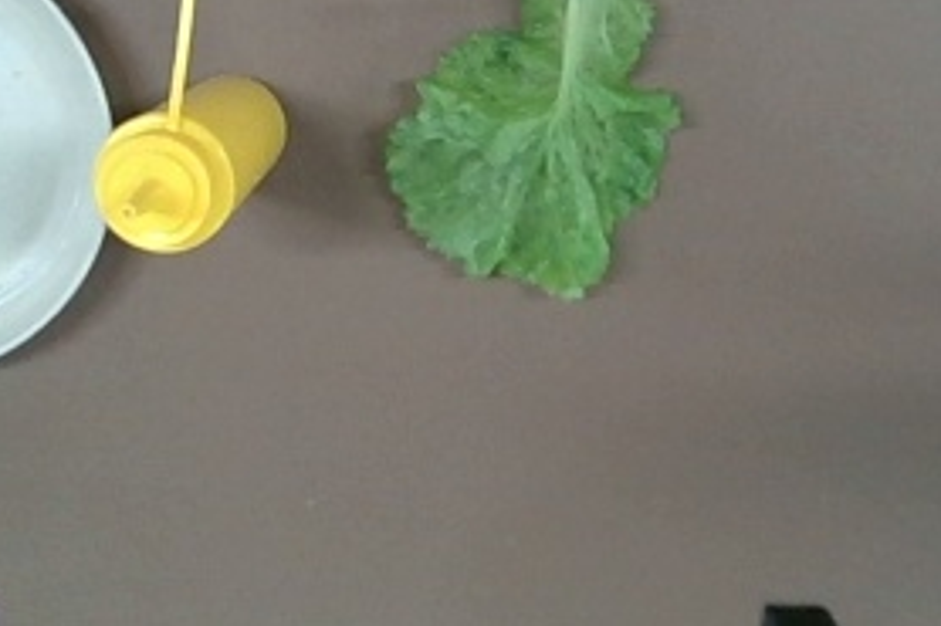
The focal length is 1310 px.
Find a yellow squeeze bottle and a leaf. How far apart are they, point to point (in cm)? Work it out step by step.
Yellow squeeze bottle: at (177, 170), depth ≈ 42.1 cm
Leaf: at (529, 143), depth ≈ 55.4 cm
Gap in the image plane ≈ 11.9 cm
Depth gap = 55.4 - 42.1 = 13.3 cm
Total distance = sqrt(gap in the image plane^2 + depth gap^2) = sqrt(11.9^2 + 13.3^2) = 17.8 cm
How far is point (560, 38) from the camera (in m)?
0.552
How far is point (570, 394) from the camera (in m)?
0.595
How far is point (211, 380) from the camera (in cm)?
59.1
